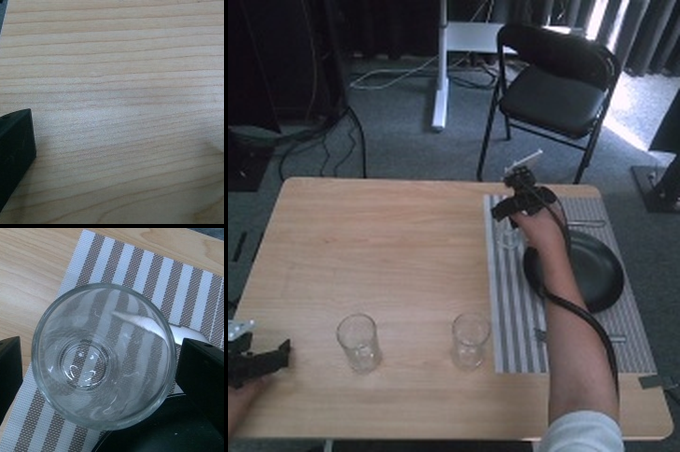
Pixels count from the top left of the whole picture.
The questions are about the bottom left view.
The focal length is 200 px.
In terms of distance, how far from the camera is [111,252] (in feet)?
0.725

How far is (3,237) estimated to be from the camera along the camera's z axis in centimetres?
19.9

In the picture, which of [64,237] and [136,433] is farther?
[64,237]

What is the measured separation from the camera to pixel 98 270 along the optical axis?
214mm

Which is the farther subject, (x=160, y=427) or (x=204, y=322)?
(x=204, y=322)

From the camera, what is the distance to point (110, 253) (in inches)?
8.68

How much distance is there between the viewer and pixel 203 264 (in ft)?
0.792

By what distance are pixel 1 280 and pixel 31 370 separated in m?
0.096

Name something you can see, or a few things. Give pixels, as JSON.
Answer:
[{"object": "small clear glass", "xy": [104, 354]}]

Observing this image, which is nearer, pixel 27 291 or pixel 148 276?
pixel 27 291

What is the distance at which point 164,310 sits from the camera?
8.71 inches

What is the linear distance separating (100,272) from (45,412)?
0.492 feet

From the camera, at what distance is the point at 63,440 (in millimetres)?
176

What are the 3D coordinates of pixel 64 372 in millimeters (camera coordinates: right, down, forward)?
(-43, 29, 180)

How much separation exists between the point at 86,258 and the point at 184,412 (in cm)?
17.7

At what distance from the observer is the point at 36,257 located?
0.664 ft

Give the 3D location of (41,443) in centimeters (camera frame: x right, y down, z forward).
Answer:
(-6.2, 9.2, 17.2)
